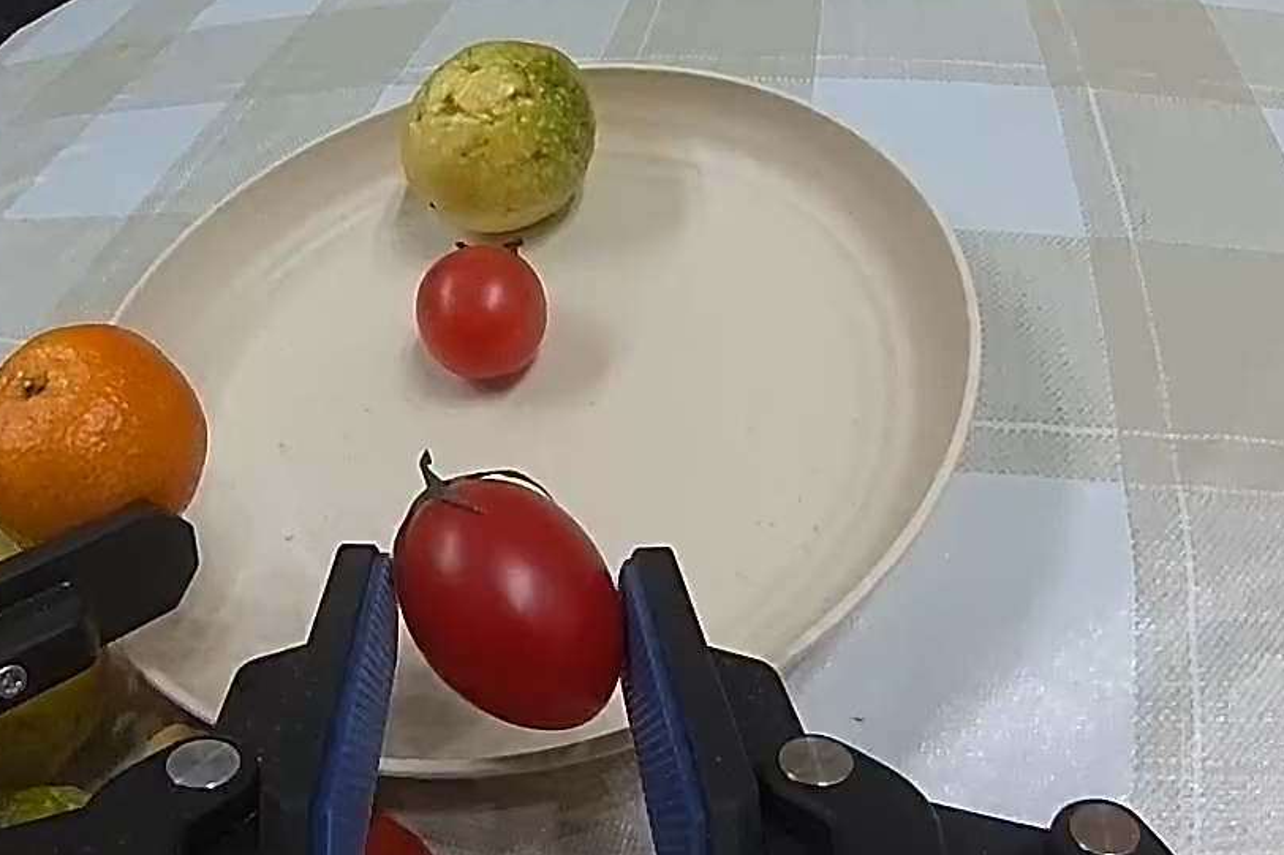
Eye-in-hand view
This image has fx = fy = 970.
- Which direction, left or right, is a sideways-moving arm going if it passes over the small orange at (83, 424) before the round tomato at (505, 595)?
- right
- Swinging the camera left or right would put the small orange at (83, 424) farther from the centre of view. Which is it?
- right
